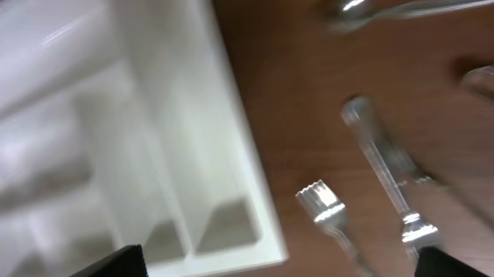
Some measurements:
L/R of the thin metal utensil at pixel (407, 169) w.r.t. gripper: right
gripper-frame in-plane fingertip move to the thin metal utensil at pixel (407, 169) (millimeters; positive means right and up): (115, -45)
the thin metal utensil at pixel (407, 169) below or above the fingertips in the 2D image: above
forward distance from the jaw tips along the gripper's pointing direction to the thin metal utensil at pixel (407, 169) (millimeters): 155
